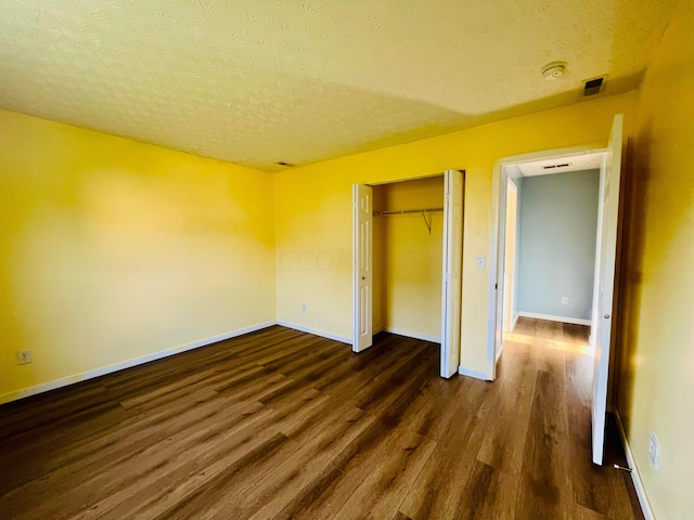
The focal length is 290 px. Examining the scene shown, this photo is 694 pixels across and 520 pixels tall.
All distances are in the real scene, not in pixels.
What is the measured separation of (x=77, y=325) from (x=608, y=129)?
16.6 ft

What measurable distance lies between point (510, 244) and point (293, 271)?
3433 mm

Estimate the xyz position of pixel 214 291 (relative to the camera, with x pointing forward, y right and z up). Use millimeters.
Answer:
(4000, -1844, -444)

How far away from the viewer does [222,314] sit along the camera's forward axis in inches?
162

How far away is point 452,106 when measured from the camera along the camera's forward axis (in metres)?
2.41

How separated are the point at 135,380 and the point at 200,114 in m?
2.69

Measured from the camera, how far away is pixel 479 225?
287 cm

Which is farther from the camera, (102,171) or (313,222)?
(313,222)

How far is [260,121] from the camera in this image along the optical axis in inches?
107

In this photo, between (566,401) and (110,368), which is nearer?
(566,401)

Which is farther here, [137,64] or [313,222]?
[313,222]

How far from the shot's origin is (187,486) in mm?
1659

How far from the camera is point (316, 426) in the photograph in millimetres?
2203

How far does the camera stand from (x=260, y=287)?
4.60m

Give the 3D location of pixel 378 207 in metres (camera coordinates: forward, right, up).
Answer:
(4.31, 0.48, 0.79)

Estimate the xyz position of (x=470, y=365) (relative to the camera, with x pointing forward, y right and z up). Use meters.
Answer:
(3.00, 1.28, -1.10)

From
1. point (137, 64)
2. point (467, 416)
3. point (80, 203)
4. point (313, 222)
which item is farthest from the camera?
point (313, 222)

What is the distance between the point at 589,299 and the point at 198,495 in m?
5.76

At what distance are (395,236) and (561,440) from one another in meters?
2.90

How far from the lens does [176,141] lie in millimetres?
3205

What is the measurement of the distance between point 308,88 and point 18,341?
3360mm

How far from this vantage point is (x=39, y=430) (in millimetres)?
2164

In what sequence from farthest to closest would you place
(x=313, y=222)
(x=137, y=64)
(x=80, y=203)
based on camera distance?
(x=313, y=222), (x=80, y=203), (x=137, y=64)
